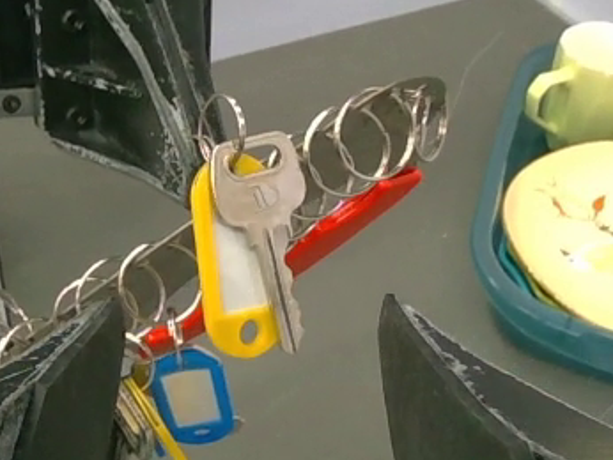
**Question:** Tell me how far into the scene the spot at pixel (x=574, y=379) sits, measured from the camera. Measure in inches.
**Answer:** about 20.8in

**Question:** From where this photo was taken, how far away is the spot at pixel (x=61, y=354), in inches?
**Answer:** about 4.2in

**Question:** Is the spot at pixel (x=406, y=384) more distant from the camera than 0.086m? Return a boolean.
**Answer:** true

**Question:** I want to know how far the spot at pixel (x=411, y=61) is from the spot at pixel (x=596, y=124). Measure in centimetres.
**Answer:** about 24.4cm

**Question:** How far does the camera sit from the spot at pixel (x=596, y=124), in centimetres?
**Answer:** about 64.3cm

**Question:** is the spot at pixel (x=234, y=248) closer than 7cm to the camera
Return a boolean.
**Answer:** false

